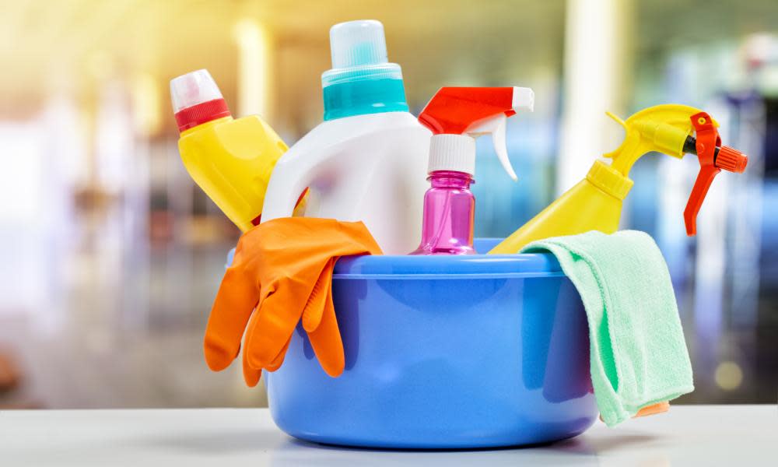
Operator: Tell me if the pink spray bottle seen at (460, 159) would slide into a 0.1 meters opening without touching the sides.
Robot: Yes
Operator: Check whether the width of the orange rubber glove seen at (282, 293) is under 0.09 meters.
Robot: No
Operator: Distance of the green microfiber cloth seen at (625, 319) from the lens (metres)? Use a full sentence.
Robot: Relative to the camera, the green microfiber cloth seen at (625, 319) sits at a depth of 1.064 meters.
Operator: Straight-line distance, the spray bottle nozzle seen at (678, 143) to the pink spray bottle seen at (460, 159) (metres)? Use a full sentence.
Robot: The spray bottle nozzle seen at (678, 143) and the pink spray bottle seen at (460, 159) sit about 0.194 meters from each other.
